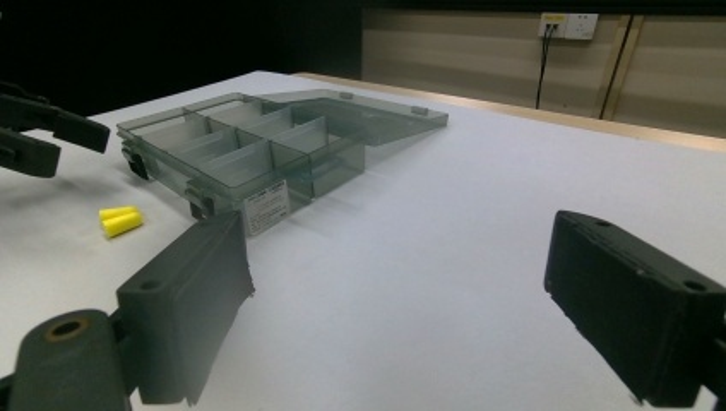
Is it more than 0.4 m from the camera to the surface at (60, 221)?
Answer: Nope
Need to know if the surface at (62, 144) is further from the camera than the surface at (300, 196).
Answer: Yep
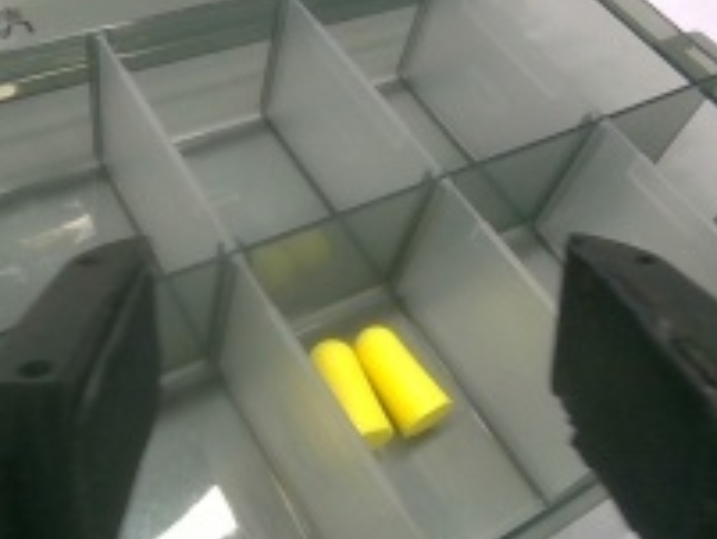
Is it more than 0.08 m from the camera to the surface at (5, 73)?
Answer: Yep
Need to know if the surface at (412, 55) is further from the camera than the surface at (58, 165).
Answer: Yep
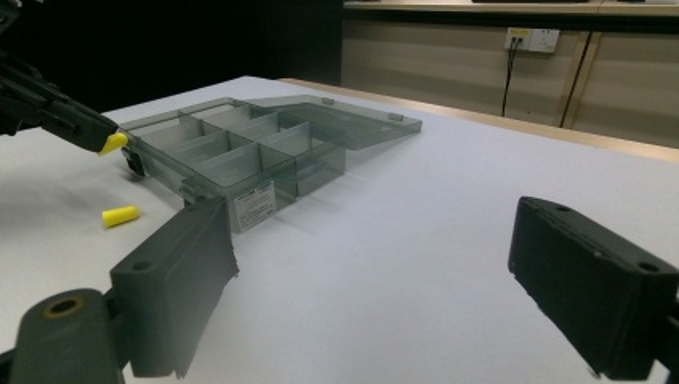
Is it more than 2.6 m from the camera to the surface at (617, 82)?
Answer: Nope
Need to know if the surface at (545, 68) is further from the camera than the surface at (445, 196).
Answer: Yep
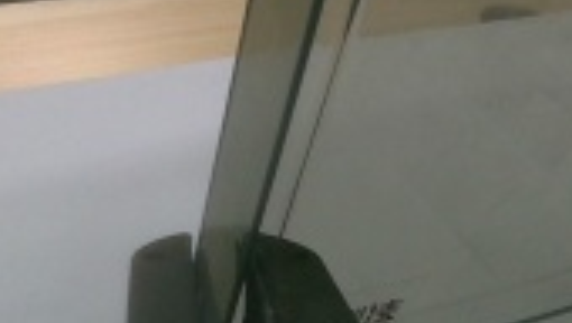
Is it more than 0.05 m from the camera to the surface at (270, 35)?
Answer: Yep
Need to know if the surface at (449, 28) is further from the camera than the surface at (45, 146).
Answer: Nope
